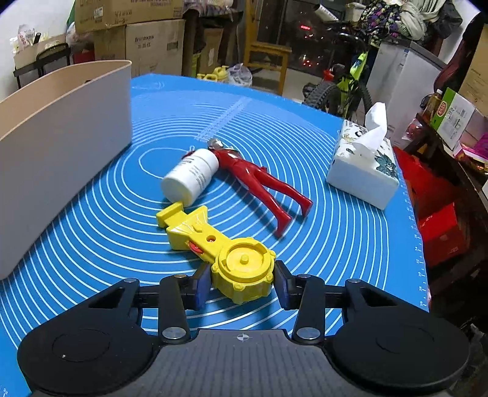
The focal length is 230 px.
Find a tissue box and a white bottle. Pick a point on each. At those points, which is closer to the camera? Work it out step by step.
Tissue box: pixel (371, 180), depth ≈ 24.8 cm
White bottle: pixel (183, 183), depth ≈ 20.3 cm
Comparison: 20.3 < 24.8
Closer: white bottle
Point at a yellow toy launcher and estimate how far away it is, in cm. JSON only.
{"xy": [243, 265], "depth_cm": 13.4}
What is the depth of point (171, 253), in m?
0.19
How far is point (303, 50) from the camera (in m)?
2.36
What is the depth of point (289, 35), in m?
2.24
